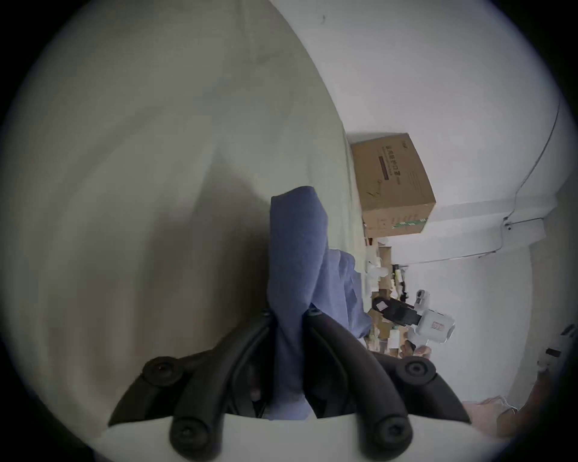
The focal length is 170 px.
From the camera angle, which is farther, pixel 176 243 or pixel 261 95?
pixel 261 95

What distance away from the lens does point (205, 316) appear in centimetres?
8.0

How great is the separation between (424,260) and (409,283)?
51.6 cm

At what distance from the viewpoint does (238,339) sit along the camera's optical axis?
0.066 meters

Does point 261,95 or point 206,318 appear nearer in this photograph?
point 206,318

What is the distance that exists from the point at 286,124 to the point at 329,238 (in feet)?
0.634

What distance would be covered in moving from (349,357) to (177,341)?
80 mm

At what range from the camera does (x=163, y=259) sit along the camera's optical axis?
6.5 cm

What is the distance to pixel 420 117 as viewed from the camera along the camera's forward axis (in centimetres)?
78.4

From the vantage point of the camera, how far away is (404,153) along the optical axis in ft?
3.115

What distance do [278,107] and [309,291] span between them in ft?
0.687

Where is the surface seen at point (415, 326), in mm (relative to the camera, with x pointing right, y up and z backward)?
(291, -217, -284)

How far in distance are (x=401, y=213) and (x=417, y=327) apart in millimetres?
845

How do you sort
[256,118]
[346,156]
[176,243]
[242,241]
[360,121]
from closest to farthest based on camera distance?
[176,243], [242,241], [256,118], [346,156], [360,121]

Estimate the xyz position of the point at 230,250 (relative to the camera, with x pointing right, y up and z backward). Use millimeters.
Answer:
(-37, -12, -104)

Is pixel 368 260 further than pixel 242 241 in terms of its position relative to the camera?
Yes

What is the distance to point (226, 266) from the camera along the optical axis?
100mm

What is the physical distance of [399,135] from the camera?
1001 mm

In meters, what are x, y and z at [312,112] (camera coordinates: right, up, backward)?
(0.051, 0.265, -0.317)

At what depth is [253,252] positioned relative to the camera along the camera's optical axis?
12.2cm

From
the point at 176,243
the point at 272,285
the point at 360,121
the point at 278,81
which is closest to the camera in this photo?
the point at 176,243

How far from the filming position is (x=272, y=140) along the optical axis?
0.520 ft

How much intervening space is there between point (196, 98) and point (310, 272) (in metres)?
0.132
